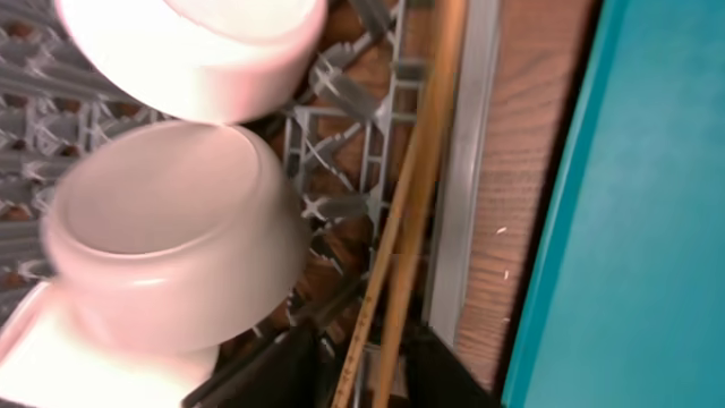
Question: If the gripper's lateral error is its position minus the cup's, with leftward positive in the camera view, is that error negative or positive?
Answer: negative

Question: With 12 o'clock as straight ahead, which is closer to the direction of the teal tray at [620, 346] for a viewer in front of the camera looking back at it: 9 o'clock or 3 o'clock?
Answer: 9 o'clock

